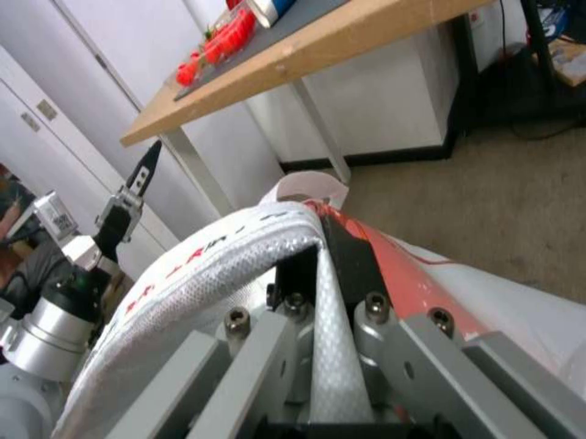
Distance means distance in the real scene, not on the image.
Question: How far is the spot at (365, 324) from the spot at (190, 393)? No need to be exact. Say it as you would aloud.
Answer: five centimetres

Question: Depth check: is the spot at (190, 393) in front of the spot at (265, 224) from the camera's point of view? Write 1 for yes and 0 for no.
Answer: 1

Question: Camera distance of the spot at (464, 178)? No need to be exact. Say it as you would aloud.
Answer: one hundred one centimetres

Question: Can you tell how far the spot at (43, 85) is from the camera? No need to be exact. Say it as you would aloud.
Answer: one hundred two centimetres

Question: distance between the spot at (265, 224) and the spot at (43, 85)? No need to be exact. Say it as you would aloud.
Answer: one hundred thirty centimetres

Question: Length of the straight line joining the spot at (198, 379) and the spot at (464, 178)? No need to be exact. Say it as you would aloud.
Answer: one hundred thirteen centimetres

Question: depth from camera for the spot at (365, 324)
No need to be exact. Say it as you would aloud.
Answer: nine centimetres

